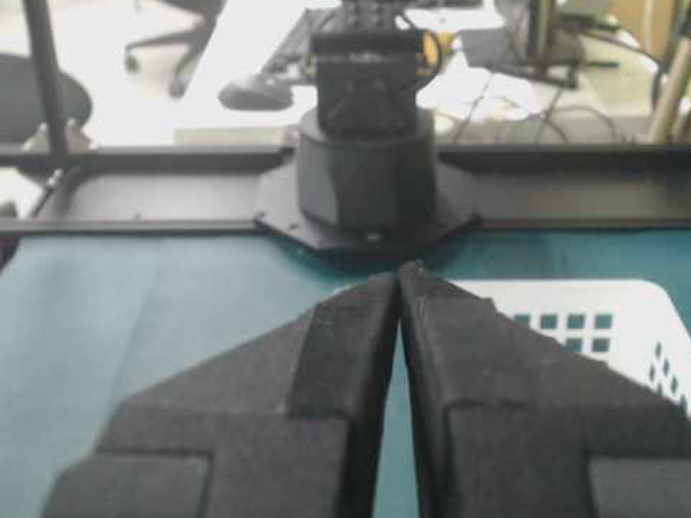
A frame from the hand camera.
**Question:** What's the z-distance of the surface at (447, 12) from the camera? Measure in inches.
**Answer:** 58.8 in

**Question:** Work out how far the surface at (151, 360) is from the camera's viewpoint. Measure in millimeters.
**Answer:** 653 mm

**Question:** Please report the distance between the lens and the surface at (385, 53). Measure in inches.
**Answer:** 30.1 in

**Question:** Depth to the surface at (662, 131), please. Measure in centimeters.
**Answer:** 106.6 cm

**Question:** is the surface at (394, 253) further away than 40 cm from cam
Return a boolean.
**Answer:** true

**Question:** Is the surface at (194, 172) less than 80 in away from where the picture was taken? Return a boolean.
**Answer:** true

